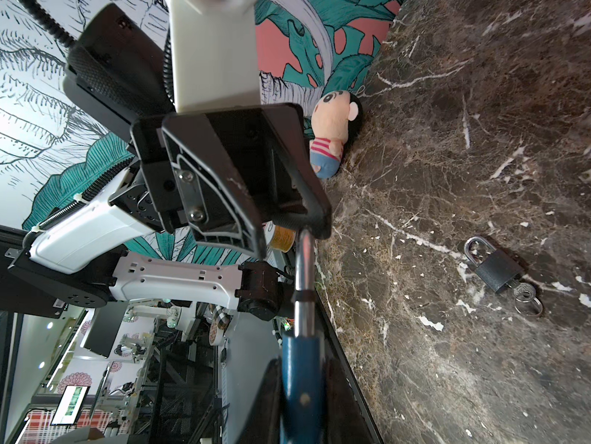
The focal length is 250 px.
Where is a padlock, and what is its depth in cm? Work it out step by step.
Position in the image: (499, 270)
Edge pixels: (467, 239), (510, 282)
Span in pixels = √((510 − 467)² + (282 − 239)²) = 61 px
Actual span ≈ 5.8 cm
Depth = focal length × actual span / span in pixels = 250 × 5.8 / 61 = 23.8 cm
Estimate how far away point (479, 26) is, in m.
0.356
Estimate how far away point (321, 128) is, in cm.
53.1
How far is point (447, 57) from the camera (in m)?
0.389
